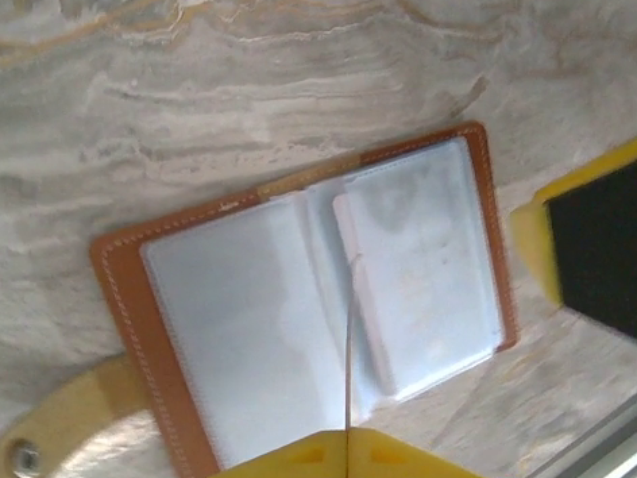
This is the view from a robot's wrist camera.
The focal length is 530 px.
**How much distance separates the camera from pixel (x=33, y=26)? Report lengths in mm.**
Approx. 158 mm

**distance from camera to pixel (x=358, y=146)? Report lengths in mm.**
Approx. 204 mm

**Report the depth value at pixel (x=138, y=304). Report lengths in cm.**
Approx. 17.0 cm

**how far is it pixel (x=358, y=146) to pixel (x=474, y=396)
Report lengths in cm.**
Approx. 13.2 cm

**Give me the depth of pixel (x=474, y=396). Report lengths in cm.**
Approx. 24.7 cm

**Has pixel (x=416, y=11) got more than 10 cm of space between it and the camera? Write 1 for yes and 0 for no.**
1

